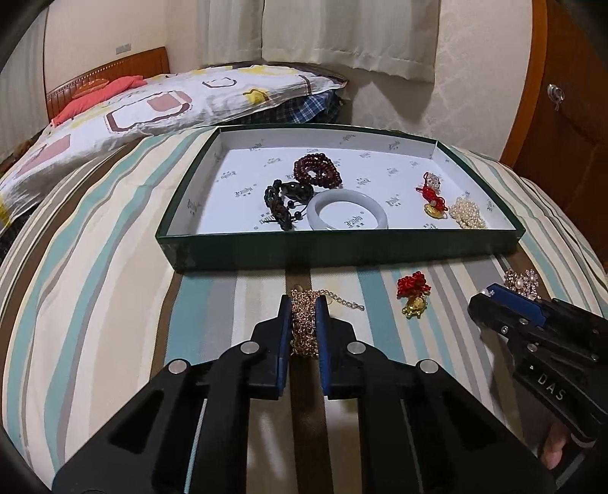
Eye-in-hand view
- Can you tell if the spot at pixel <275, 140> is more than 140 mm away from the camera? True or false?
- true
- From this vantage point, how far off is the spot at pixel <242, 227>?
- 185 mm
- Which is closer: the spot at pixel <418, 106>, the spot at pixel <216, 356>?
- the spot at pixel <216, 356>
